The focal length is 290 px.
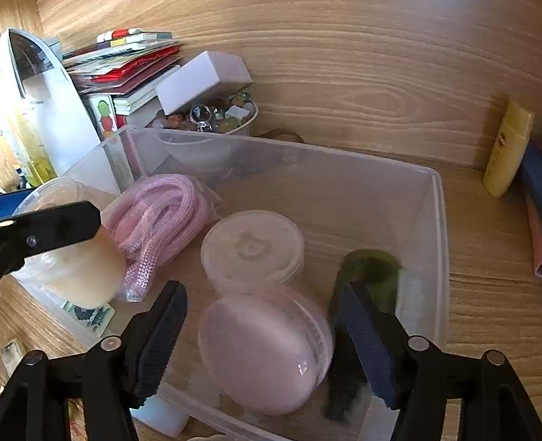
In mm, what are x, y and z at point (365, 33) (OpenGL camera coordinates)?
(91, 176, -219)

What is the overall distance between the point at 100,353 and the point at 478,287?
229mm

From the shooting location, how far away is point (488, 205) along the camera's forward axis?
0.743 ft

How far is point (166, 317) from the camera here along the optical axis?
87mm

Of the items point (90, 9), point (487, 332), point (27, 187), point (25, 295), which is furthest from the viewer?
point (27, 187)

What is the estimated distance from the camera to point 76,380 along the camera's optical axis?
0.184ft

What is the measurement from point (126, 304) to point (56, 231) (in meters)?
0.11

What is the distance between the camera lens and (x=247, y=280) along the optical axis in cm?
15.9

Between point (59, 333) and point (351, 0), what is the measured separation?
0.38 m

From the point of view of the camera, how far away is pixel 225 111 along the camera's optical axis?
25.8cm

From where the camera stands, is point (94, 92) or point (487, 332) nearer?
point (487, 332)

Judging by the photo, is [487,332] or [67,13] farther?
[67,13]

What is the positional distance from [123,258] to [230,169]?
4.01 inches

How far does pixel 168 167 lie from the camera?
0.24 metres

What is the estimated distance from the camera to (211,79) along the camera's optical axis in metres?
0.23

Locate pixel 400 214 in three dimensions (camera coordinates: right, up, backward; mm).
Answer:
(88, 3, -179)

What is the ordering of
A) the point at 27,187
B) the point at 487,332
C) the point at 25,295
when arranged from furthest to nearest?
the point at 27,187
the point at 25,295
the point at 487,332

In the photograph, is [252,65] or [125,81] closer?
[125,81]

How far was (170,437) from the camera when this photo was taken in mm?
119

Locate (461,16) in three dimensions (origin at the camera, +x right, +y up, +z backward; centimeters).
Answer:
(17.9, 18.7, -17.0)

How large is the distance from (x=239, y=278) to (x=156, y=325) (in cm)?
8.1

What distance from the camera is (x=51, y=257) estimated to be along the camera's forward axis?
107 millimetres

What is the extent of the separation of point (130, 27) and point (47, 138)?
0.17 m
